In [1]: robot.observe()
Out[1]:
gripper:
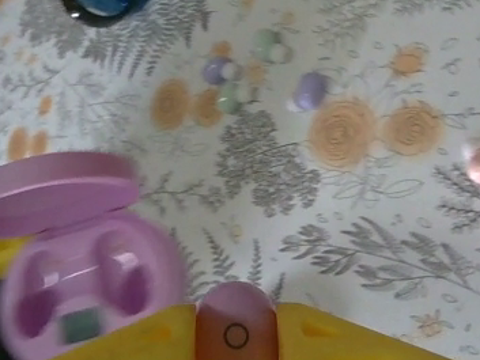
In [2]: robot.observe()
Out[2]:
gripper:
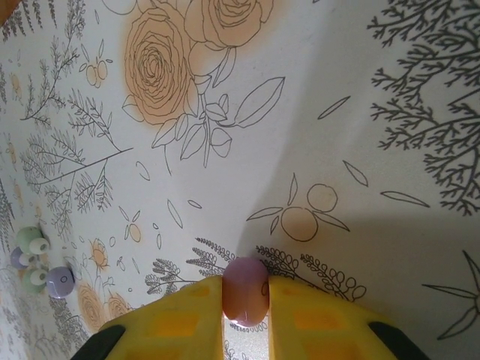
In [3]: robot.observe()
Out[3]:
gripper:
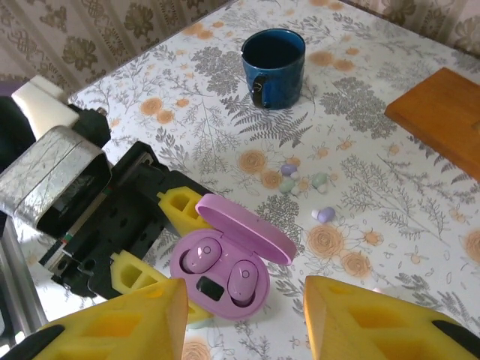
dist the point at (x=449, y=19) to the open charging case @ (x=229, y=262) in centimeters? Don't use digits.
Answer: Fifty-five centimetres.
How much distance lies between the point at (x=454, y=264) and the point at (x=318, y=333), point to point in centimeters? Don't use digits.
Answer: Thirty-two centimetres.
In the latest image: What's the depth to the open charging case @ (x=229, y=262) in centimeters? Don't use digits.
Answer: Seventeen centimetres.
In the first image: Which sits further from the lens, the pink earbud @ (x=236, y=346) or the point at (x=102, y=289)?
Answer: The point at (x=102, y=289).
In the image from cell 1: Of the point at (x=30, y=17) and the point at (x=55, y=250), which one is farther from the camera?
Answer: The point at (x=30, y=17).
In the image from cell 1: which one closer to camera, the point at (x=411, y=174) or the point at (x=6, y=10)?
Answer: The point at (x=411, y=174).
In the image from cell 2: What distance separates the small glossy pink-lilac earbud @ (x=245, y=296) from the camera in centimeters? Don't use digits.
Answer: Nine centimetres.
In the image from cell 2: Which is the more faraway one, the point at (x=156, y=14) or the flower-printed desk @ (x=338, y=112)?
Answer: The point at (x=156, y=14).
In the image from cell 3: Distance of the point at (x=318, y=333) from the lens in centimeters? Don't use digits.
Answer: Eight centimetres.
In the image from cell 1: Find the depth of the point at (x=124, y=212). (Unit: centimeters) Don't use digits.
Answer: Fifteen centimetres.
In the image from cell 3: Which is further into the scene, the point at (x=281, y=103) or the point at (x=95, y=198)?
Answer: The point at (x=281, y=103).
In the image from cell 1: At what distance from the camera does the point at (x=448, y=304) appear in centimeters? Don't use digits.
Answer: Twenty-six centimetres.
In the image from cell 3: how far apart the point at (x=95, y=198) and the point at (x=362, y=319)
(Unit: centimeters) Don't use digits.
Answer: Sixteen centimetres.
